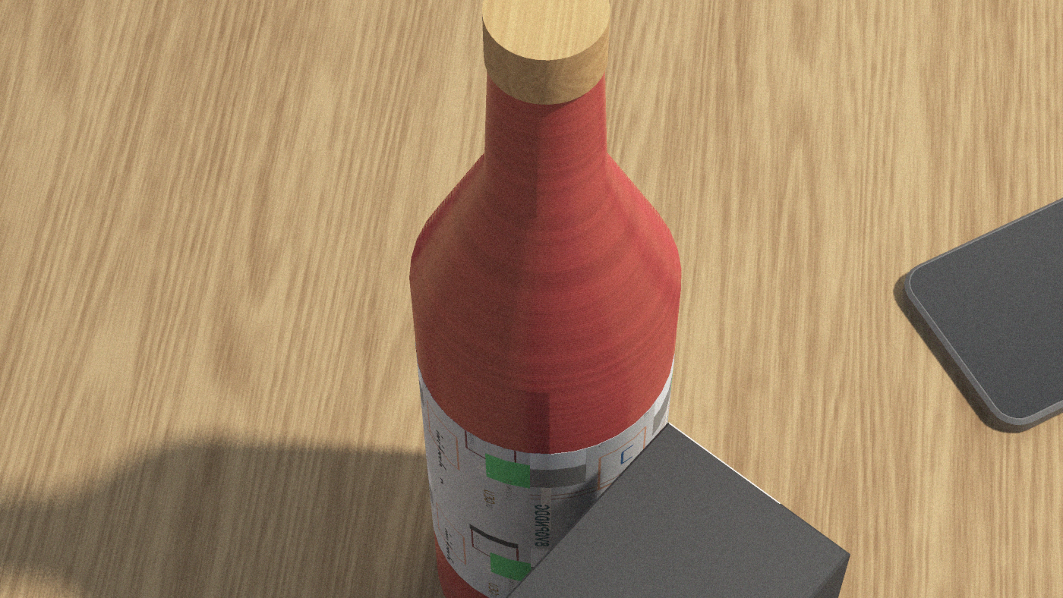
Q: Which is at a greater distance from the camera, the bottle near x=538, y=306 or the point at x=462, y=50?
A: point at x=462, y=50
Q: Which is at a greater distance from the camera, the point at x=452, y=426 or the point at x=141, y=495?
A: point at x=141, y=495
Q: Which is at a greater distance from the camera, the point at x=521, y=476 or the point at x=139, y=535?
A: point at x=139, y=535
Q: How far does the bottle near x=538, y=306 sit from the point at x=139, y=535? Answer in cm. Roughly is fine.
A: 26
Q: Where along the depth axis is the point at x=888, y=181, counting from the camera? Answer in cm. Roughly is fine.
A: 85
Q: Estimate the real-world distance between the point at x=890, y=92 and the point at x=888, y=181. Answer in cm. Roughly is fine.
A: 4
